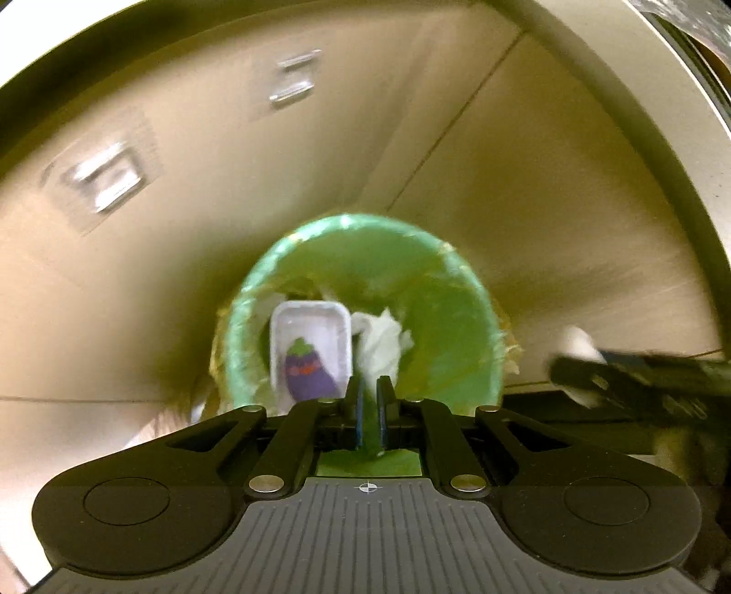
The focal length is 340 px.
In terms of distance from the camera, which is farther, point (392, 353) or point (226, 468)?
point (392, 353)

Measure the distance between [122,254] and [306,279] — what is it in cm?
28.4

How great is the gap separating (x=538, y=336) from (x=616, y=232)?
0.197 m

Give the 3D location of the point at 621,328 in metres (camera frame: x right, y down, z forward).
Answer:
(0.277, 0.028, 0.297)

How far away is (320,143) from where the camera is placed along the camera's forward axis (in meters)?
0.257

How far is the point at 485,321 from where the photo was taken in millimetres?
402

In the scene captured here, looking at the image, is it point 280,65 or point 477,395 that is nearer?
point 280,65

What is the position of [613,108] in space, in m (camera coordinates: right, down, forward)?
(0.182, -0.143, 0.172)

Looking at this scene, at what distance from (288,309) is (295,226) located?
117 millimetres

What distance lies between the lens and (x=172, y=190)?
170mm

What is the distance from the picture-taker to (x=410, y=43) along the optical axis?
19.9 cm

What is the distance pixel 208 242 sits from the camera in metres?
0.255

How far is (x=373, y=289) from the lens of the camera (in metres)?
0.516

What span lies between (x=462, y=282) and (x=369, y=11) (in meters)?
0.327

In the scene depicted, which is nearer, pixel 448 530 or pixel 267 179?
pixel 448 530

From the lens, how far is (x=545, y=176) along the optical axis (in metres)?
0.268

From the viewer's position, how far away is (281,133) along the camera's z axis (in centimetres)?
20.8
